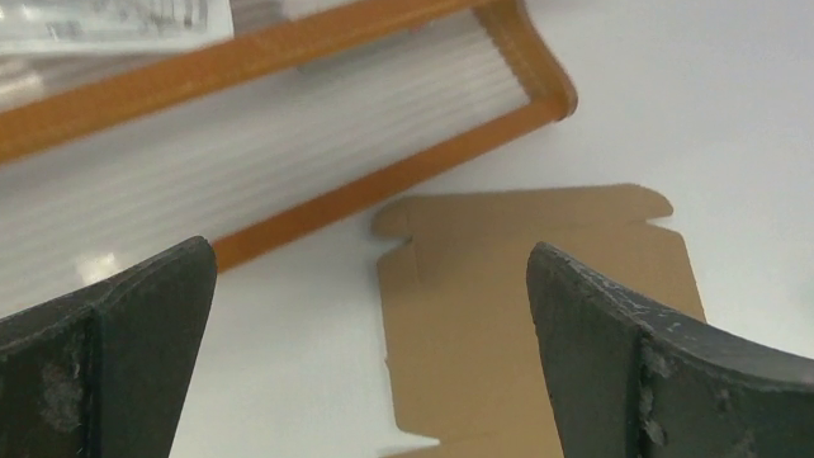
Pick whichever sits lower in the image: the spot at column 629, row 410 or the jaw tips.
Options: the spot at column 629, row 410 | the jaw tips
the spot at column 629, row 410
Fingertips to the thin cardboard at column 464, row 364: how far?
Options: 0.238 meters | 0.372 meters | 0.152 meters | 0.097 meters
0.238 meters
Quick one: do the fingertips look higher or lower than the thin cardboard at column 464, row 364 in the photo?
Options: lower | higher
higher
